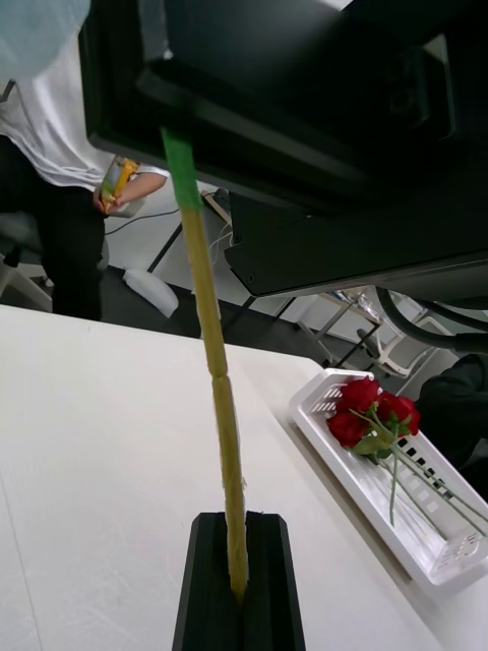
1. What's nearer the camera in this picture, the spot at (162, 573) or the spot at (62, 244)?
the spot at (162, 573)
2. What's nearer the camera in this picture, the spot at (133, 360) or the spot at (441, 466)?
the spot at (133, 360)
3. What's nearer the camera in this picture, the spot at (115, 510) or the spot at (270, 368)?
the spot at (115, 510)
